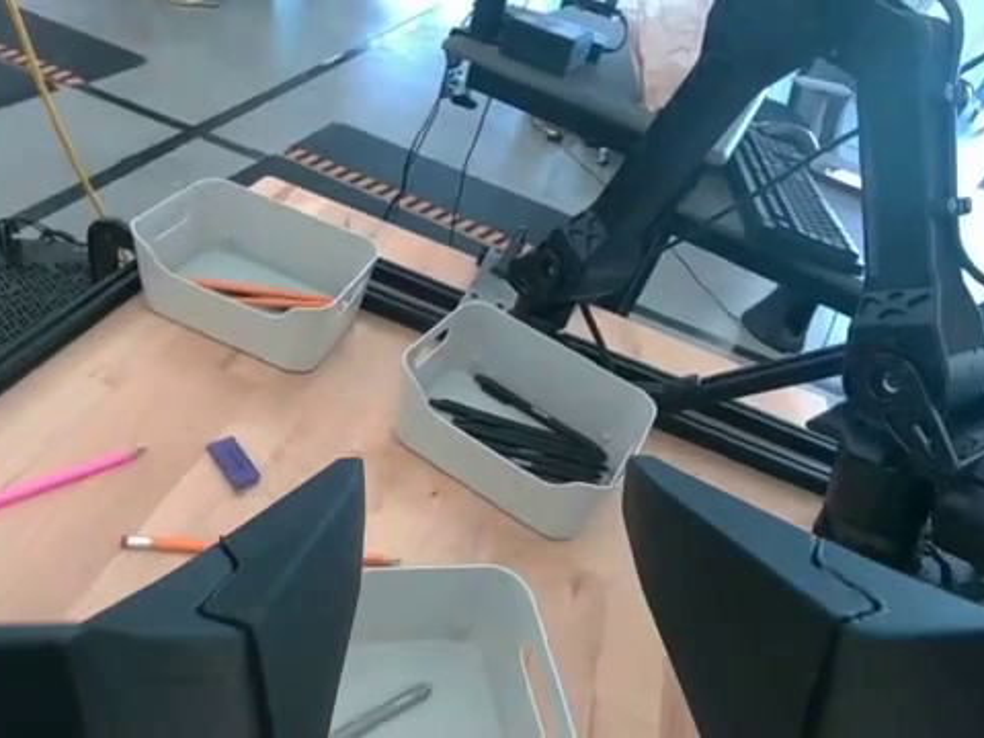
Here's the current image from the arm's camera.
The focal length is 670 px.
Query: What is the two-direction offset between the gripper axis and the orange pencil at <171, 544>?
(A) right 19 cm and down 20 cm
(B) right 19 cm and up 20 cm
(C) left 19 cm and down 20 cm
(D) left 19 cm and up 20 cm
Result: C
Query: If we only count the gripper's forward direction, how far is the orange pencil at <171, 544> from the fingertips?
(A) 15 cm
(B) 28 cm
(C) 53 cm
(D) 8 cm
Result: B
